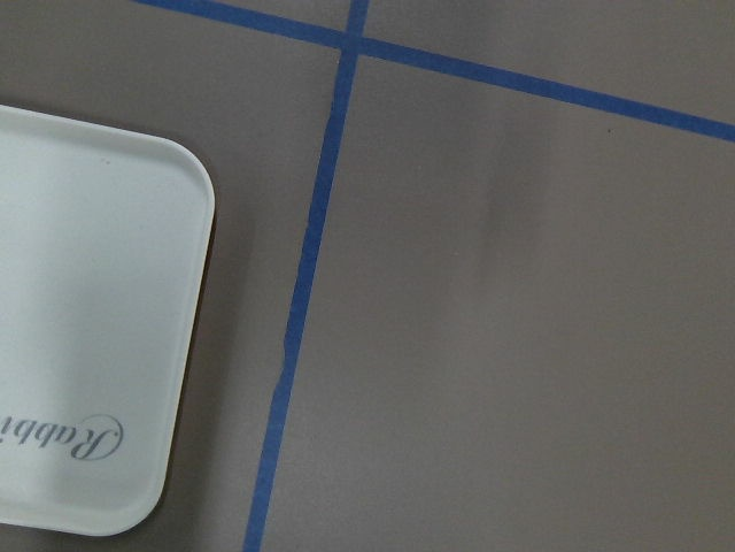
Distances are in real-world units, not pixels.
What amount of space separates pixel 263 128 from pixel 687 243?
10.57 inches

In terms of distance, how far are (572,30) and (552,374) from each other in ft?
0.684

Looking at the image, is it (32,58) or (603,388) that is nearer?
(32,58)

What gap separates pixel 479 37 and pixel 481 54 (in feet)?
0.033

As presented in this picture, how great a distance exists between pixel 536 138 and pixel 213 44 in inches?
7.75

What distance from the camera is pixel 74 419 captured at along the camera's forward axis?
0.301 meters

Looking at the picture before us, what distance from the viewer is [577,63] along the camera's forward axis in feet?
1.048

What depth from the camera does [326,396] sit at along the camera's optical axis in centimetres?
31.5

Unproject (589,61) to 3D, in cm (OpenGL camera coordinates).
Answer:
(13.4, 12.8, -32.0)

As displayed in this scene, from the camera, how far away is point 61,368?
299 millimetres

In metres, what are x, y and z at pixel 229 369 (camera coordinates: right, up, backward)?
(-0.081, -0.056, -0.309)

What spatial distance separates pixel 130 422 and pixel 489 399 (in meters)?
0.212

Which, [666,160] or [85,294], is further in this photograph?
[666,160]

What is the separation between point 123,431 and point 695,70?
1.330 ft

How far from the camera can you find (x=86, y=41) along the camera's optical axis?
11.61 inches

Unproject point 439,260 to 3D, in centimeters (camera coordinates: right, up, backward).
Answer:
(4.3, 0.8, -31.7)

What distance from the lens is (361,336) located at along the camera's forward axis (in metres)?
0.315

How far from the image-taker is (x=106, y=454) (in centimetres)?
30.3

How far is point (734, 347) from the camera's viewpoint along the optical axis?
1.102 ft

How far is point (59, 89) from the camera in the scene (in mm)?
295

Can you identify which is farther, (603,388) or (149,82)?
(603,388)
